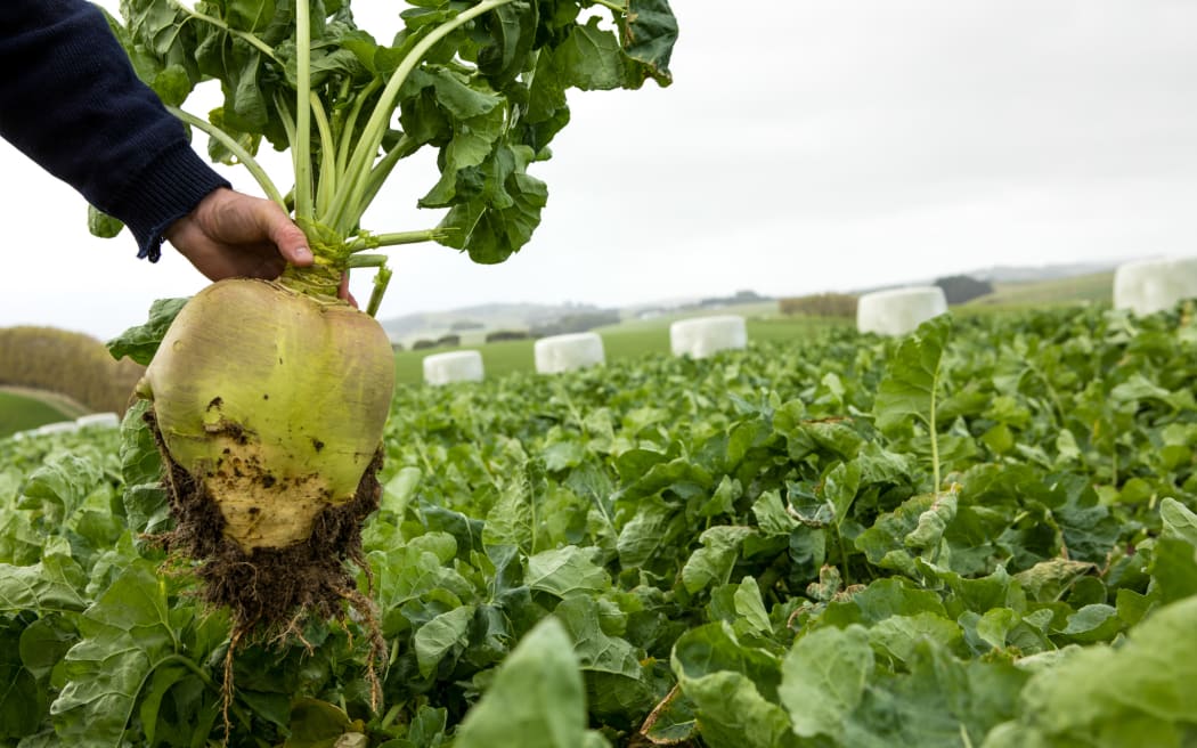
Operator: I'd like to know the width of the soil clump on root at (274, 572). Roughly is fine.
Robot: I'd put it at 0.15 m.
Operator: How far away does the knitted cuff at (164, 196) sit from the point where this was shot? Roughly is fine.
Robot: 0.80 m or so.
